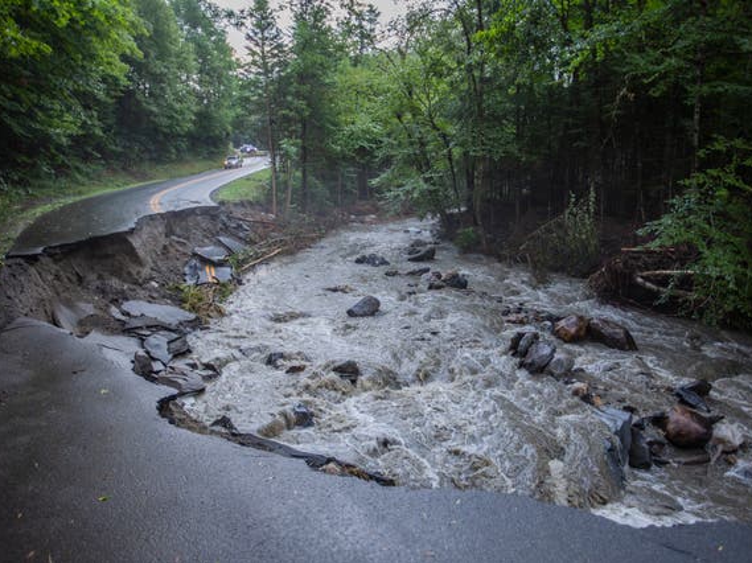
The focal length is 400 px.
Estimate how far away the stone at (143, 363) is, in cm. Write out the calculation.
Edges: (143, 352), (143, 376)
True size ≈ 35.2 cm
Size in the image = 376 − 352 = 24 px
Depth = focal length × true size / size in the image = 400 × 35.2 / 24 = 586.7 cm
